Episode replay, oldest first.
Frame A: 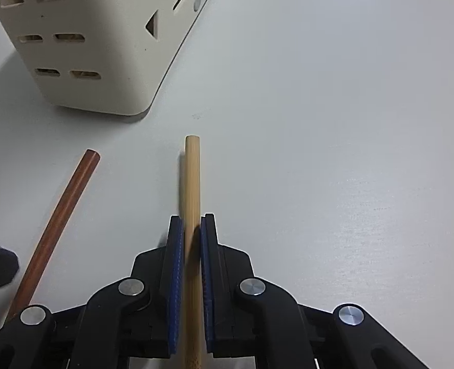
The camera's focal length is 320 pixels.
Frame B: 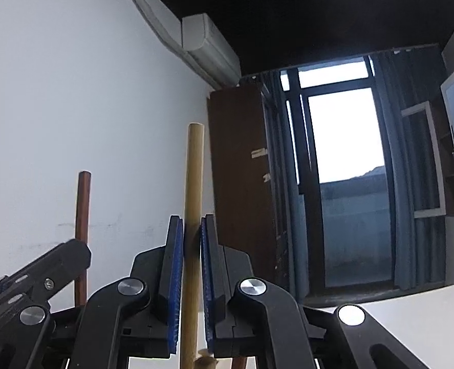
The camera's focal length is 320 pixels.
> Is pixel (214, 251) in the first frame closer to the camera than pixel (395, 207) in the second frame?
yep
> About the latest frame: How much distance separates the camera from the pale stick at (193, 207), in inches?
4.8
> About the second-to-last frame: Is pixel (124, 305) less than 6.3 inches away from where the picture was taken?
yep
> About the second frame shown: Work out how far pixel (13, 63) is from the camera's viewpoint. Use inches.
28.7
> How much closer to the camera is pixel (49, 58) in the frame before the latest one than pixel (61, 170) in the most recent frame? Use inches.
31.7
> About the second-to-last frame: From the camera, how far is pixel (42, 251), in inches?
4.5
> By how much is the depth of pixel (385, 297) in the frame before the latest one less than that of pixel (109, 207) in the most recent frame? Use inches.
40.9
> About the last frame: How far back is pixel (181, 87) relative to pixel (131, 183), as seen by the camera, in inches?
23.1
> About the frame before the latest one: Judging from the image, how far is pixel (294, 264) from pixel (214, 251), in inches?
1.7
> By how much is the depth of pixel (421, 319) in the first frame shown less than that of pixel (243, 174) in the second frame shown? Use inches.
81.1
